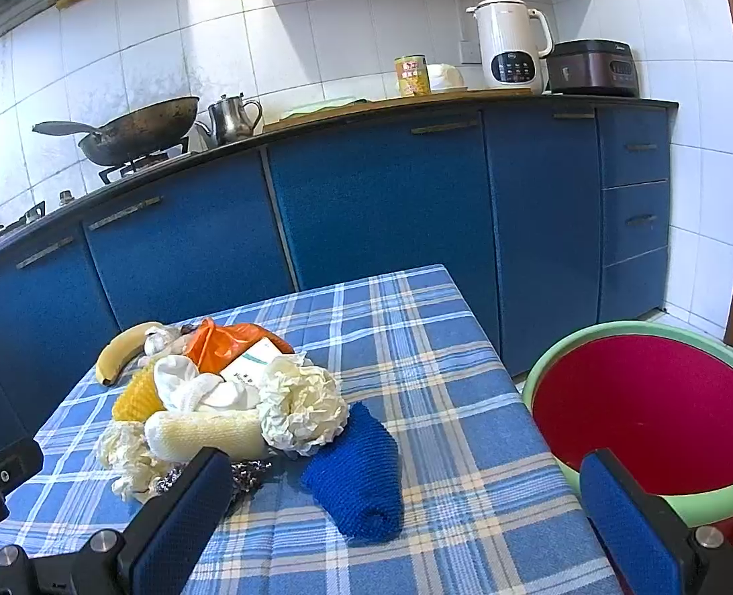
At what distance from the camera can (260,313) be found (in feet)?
1.814

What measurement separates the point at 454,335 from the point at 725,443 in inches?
12.10

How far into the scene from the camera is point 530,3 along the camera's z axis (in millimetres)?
1235

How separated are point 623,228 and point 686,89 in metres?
0.543

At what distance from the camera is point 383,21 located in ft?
3.730

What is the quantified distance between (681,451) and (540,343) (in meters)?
0.771

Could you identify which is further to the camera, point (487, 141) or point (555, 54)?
point (555, 54)

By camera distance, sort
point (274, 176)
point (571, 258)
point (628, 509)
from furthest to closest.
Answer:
point (571, 258)
point (274, 176)
point (628, 509)

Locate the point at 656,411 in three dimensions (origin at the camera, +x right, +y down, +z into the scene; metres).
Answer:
(0.313, 0.119, 0.353)

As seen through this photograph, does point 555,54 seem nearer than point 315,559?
No

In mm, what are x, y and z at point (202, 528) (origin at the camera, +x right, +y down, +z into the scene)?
(-43, 56, 85)

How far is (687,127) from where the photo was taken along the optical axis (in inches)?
36.93

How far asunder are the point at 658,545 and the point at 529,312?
3.451ft

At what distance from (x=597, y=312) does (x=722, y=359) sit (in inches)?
36.26

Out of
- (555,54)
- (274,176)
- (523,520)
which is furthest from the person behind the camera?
(555,54)

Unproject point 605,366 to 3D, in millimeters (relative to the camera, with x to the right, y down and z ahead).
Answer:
(245, 68, 369)

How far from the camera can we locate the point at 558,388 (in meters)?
0.359

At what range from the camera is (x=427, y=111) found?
0.780 meters

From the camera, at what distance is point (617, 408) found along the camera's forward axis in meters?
0.377

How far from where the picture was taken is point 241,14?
100.8cm

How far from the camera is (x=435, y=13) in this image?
116.5 centimetres

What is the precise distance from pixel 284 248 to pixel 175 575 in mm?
748
